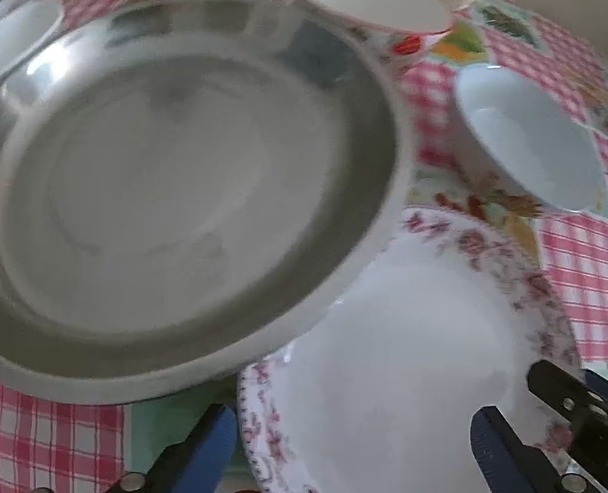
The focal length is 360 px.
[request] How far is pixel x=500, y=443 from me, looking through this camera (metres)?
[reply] 0.071 metres
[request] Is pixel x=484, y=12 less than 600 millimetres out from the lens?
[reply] yes
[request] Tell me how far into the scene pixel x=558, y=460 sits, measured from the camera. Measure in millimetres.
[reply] 125 millimetres
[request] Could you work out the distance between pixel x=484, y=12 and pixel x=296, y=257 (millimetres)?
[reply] 420 millimetres
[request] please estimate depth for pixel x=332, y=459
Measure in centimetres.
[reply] 13.6 centimetres
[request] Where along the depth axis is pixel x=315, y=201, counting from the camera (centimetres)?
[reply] 15.4 centimetres
